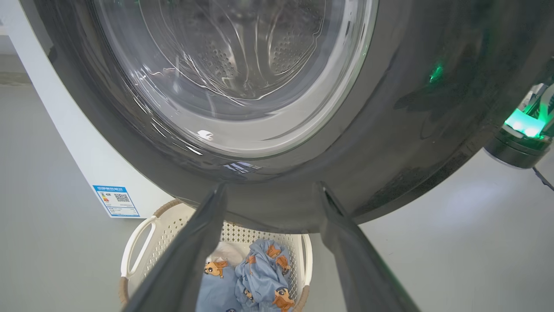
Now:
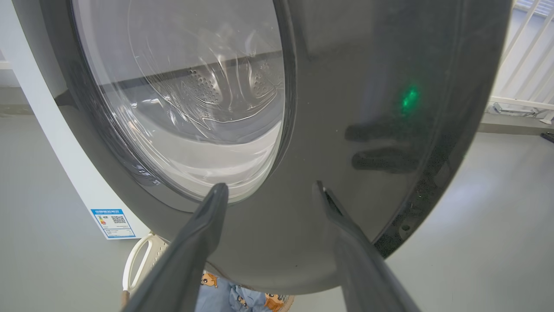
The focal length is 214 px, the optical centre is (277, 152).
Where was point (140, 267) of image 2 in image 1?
[142, 251]
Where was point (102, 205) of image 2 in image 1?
[105, 181]
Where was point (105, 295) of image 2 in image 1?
[106, 276]
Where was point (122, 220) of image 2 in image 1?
[125, 199]
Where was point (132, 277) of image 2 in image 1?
[132, 261]
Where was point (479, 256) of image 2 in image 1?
[502, 263]
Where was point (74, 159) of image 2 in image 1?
[74, 130]
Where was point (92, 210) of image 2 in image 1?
[95, 187]
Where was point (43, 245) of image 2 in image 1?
[45, 219]
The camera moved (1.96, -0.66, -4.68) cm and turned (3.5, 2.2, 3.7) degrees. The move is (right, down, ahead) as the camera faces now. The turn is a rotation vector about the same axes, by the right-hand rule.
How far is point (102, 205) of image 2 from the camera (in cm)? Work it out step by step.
Same point in image 1: (105, 181)
Lens distortion: small
Corrected for the turn = (105, 181) rotated by (-3.5, -2.2, -3.7) degrees = (92, 207)
Shift in x = 92 − 102 = -10 px
Pixels from centre = 92 − 277 = -185 px
Depth = (focal length × move right − pixels from centre × move ahead) ÷ shift = (214 × 1.96 − (-185) × (-4.68)) ÷ (-10) = (419.44 − 865.8) ÷ (-10) = -446.36 ÷ (-10) = 44.6 cm
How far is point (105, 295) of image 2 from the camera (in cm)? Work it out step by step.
Same point in image 1: (106, 276)
Lens distortion: too large to triangulate
Depth by eye ≈ 42.7 cm
